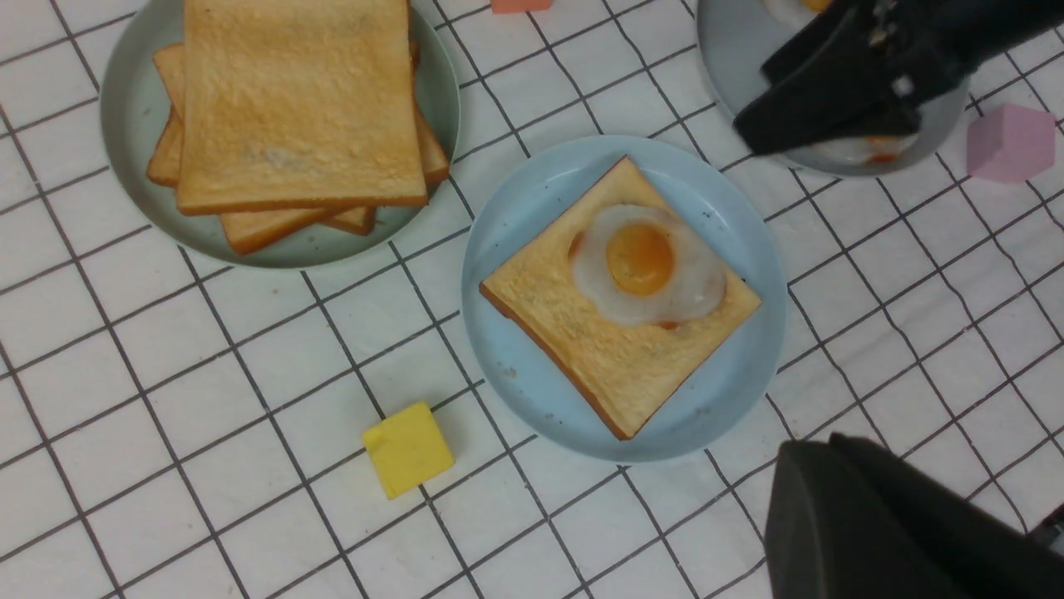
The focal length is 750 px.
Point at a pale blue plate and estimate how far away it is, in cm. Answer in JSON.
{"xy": [532, 207], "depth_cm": 43.9}
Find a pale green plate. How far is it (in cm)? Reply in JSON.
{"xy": [133, 150], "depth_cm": 40.6}
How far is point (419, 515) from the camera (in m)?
0.390
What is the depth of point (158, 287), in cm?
39.6
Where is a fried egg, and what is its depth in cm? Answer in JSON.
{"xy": [643, 266], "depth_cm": 41.8}
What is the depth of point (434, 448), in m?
0.367
